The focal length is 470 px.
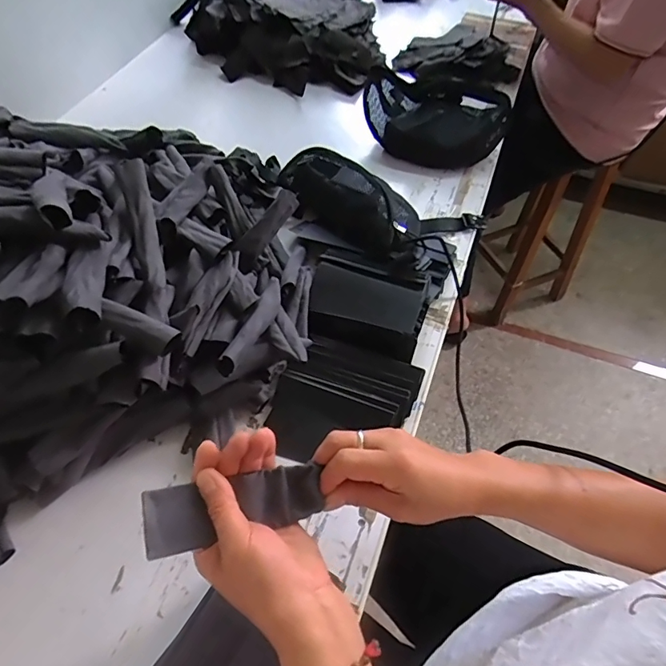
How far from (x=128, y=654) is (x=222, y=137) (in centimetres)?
100.9

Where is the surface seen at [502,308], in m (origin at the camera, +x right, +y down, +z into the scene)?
(0.601, -0.087, 1.654)

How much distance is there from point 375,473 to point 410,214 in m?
0.520

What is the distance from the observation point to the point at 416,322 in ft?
2.052

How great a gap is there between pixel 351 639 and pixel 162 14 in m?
1.384

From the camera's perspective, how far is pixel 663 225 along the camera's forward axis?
190.0cm

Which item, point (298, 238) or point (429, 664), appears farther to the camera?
point (298, 238)

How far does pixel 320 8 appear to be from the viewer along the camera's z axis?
1033 millimetres

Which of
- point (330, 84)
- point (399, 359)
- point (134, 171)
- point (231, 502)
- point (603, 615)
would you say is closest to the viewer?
point (603, 615)

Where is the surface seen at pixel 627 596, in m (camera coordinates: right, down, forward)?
(0.170, 0.152, 0.269)

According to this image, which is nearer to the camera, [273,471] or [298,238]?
[273,471]

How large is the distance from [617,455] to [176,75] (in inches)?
65.86

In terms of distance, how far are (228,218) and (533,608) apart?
21.86 inches

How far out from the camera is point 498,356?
154.5cm

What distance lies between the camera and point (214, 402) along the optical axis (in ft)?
1.818

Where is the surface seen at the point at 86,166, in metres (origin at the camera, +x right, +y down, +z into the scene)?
(-0.355, -0.239, 0.671)

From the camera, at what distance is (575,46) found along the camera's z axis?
37.12 inches

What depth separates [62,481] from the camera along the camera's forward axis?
506mm

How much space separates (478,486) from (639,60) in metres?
0.965

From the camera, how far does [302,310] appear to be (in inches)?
24.42

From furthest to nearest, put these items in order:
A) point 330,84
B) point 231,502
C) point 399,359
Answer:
1. point 330,84
2. point 399,359
3. point 231,502

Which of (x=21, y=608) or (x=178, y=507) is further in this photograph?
(x=21, y=608)

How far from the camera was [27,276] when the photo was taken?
1.337 ft
